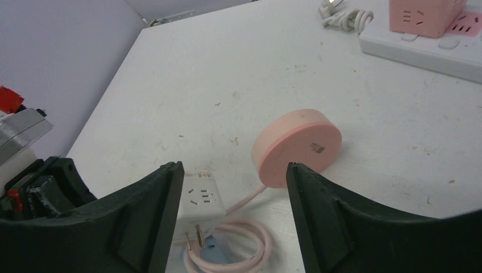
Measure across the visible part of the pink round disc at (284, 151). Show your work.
Real size ≈ 9.3 cm
Edge pixels: (254, 165), (336, 128)
Size in the image = √((336 - 254)² + (165 - 128)²) = 90 px
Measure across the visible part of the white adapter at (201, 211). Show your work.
Real size ≈ 7.0 cm
Edge pixels: (196, 240), (209, 172)
Size in the image = √((209 - 196)² + (240 - 172)²) = 69 px
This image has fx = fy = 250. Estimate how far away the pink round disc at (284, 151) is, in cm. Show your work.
Depth = focal length × real size / size in the image = 250 × 9.3 / 90 = 25.8 cm
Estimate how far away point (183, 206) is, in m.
0.223
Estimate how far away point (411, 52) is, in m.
0.300
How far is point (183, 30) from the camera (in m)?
0.668
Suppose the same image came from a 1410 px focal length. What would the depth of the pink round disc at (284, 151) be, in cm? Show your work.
Depth = focal length × real size / size in the image = 1410 × 9.3 / 90 = 145.7 cm
